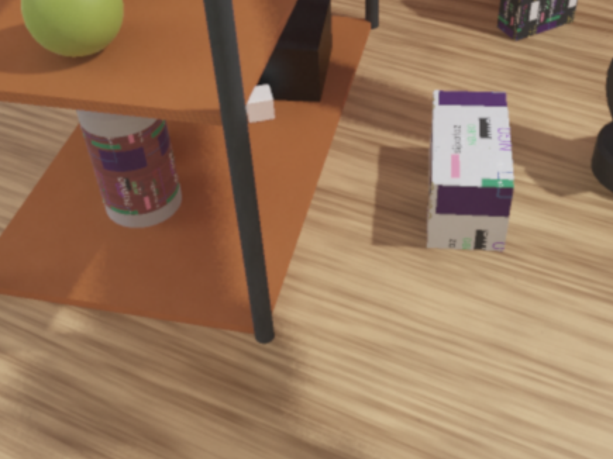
Prompt: Now determine: the cube at pixel (259, 104) or the box at pixel (469, 171), which is farther from the camera?
Response: the cube

Prompt: I'd like the distance from the camera to the point at (207, 187).
Response: approx. 0.761 metres

Prompt: In this picture, how far from the camera is the point at (338, 62)?
Response: approx. 0.894 metres

Prompt: Which of the point at (33, 396) and the point at (64, 137) is the camera farther from?
Response: the point at (64, 137)

